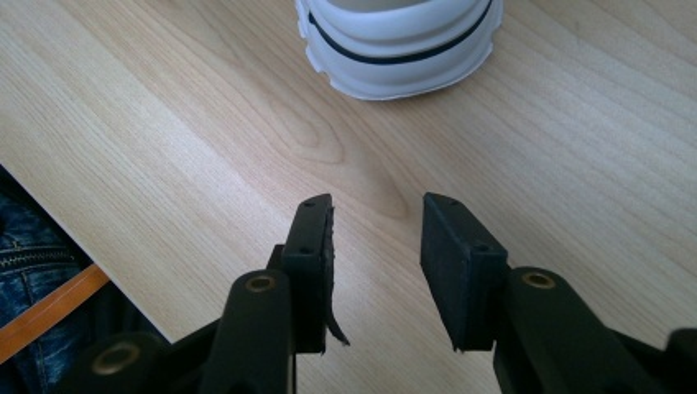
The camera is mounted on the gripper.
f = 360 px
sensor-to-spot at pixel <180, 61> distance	17 cm
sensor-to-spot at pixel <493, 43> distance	15 cm
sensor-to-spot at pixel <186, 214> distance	17 cm
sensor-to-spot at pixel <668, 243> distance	14 cm
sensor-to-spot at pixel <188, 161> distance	17 cm
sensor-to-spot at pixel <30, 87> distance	18 cm
